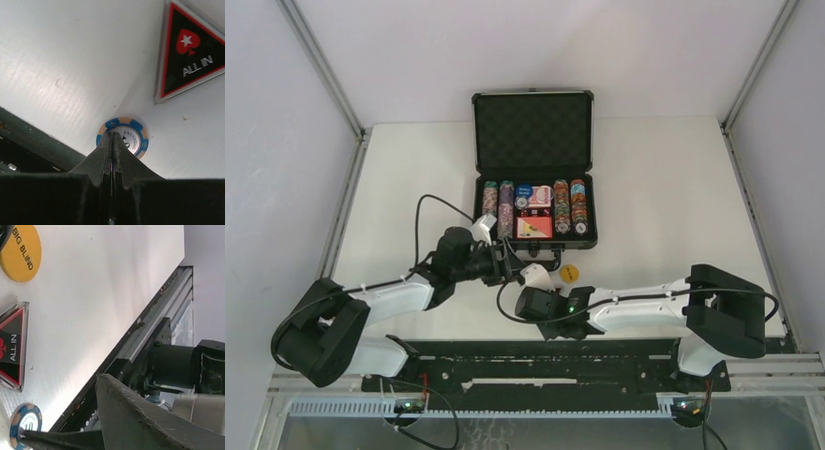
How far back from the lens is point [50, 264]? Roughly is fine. The camera is 28 centimeters from point [50, 264].
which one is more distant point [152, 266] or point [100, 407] It's point [152, 266].
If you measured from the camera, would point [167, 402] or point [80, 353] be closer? It's point [80, 353].
